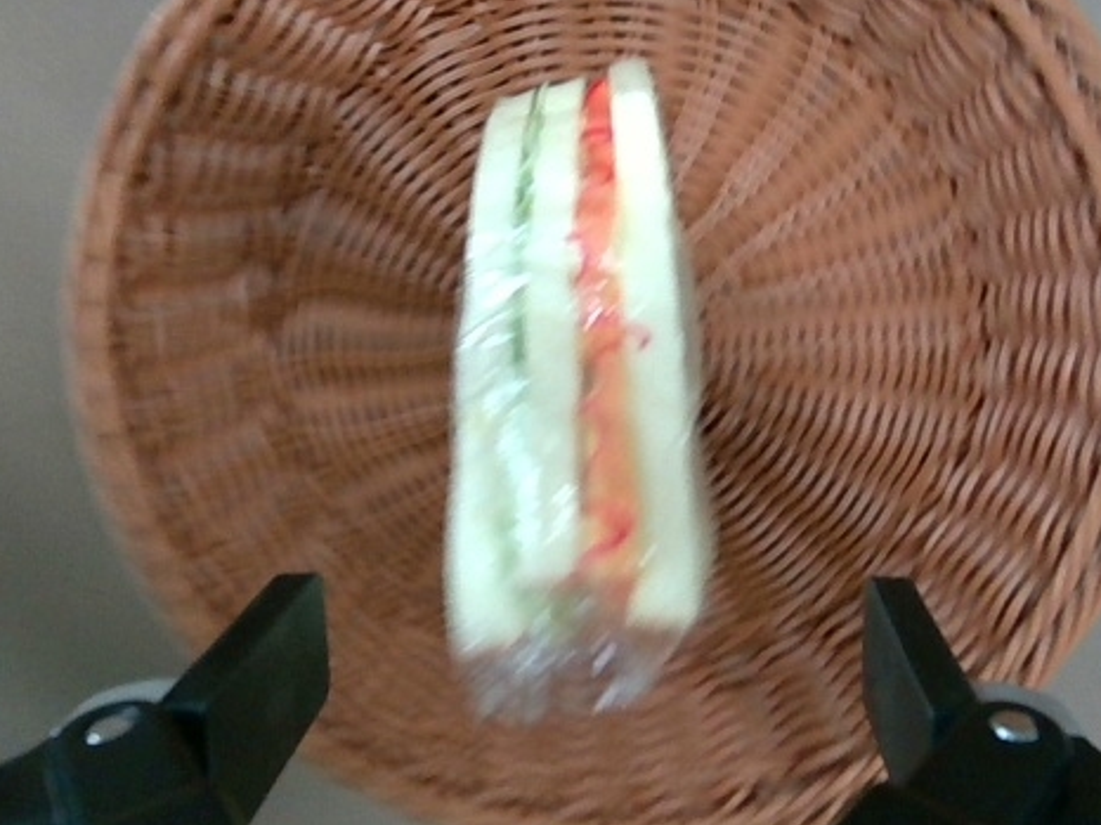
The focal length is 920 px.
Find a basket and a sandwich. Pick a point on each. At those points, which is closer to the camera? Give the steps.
Basket: pixel (972, 195), depth: about 26.6 cm
Sandwich: pixel (575, 462), depth: about 18.4 cm
Depths: 18.4 < 26.6
Closer: sandwich
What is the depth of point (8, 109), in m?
0.292
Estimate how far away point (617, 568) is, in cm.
17.5
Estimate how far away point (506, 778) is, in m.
0.273
